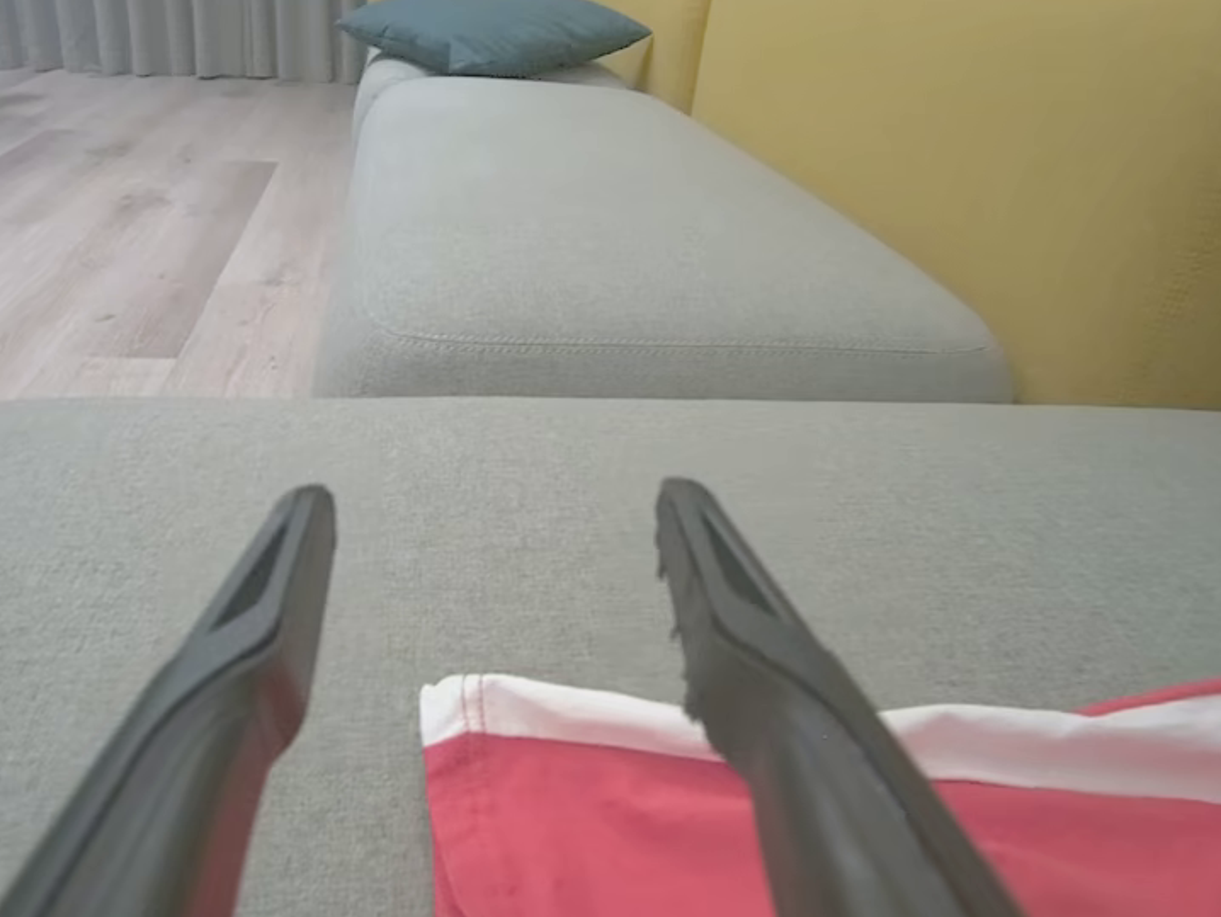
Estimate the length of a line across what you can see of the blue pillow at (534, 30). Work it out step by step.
Actual span ≈ 65.1 cm
Edges: (339, 30), (650, 30)
Span in pixels = 650 - 339 = 311 px
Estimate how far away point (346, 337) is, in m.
0.642
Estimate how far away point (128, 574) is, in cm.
30.8
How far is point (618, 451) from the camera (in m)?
0.400
